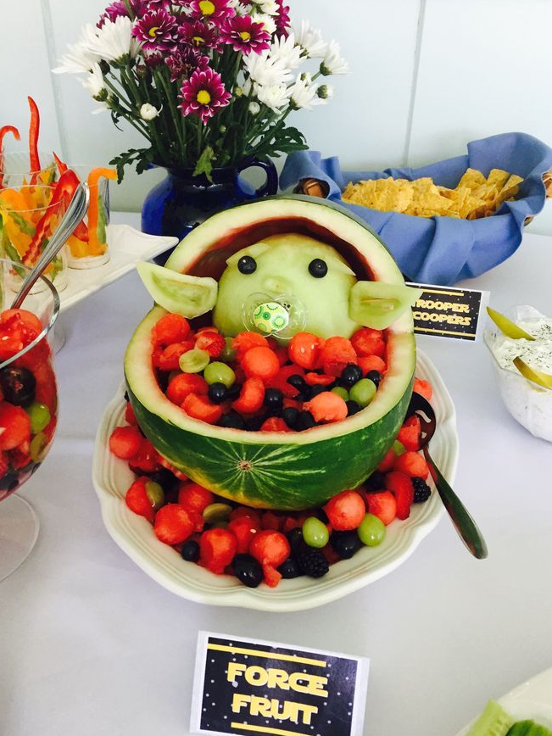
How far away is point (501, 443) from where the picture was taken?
89 centimetres

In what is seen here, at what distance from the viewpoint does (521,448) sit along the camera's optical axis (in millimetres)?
884

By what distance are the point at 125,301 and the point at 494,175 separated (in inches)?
29.3

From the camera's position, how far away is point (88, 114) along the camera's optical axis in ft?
5.08

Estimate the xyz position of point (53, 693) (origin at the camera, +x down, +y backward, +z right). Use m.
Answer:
(0.29, -0.60, -0.20)

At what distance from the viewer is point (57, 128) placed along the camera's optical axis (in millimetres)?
1582

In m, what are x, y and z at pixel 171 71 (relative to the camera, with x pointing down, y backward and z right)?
(-0.42, -0.96, -0.15)

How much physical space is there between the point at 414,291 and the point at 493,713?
0.41 meters

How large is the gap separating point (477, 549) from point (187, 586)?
10.3 inches

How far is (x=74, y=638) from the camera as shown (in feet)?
2.12

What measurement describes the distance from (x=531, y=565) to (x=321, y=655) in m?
0.29

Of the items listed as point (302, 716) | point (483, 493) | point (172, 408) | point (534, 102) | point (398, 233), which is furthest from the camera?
point (534, 102)

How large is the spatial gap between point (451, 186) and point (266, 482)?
96 centimetres

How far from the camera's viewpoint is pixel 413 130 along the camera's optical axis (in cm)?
152

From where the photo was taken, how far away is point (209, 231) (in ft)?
2.64

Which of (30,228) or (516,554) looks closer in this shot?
(516,554)

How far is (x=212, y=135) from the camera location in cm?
105

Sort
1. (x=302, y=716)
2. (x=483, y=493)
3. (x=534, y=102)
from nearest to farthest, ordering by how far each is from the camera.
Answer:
1. (x=302, y=716)
2. (x=483, y=493)
3. (x=534, y=102)

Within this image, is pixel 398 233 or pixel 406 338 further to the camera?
pixel 398 233

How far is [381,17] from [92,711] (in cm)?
136

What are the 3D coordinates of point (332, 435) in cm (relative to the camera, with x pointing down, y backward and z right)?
(6, -64, 5)

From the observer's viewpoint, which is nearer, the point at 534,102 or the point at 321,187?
the point at 321,187

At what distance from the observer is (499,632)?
2.13 feet
